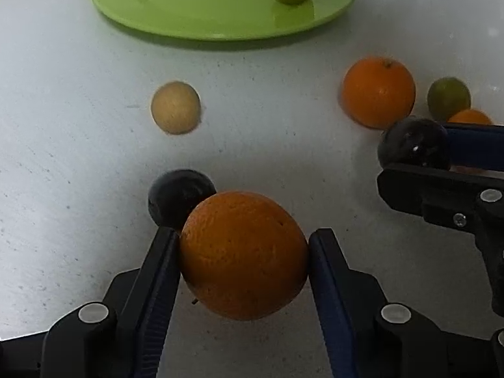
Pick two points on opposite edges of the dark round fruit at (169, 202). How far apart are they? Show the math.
Physical size ≈ 2.7 cm
Edge pixels: (152, 220), (199, 172)
Size in the image = √((199 − 152)² + (220 − 172)²) = 67 px
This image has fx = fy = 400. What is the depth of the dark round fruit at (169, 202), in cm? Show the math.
Distance from the camera = focal length × physical size ÷ size in the image = 400 × 2.7 ÷ 67 = 16.1 cm
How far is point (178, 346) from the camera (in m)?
0.132
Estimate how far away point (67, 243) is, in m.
0.158
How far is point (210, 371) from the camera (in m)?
0.126
